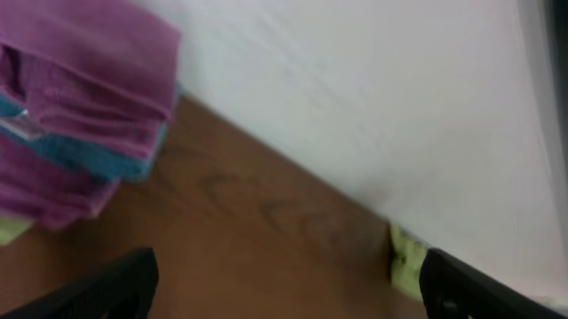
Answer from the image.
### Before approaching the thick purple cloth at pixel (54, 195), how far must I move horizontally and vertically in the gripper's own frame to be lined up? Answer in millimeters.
left by 183 millimeters and down by 52 millimeters

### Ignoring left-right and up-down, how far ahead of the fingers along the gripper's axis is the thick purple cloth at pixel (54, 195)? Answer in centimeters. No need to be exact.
12 centimeters

